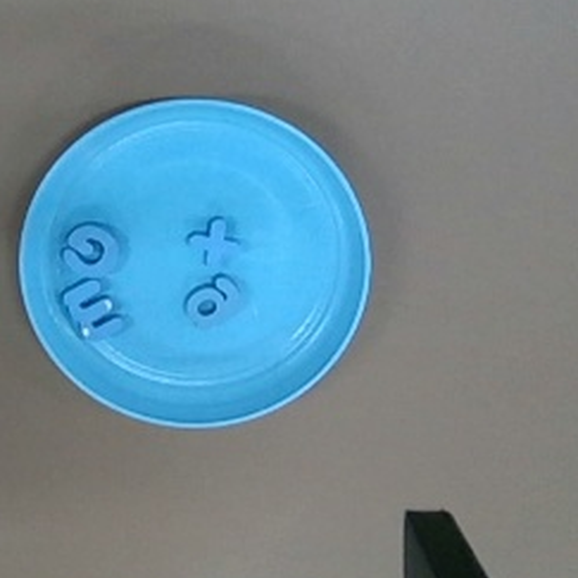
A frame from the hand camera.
Prompt: From this vantage point, how far off is the blue plate? Round it.
Response: about 21 inches

Prompt: In the real world, how wide is the blue plate? Round it.
Response: about 8 inches

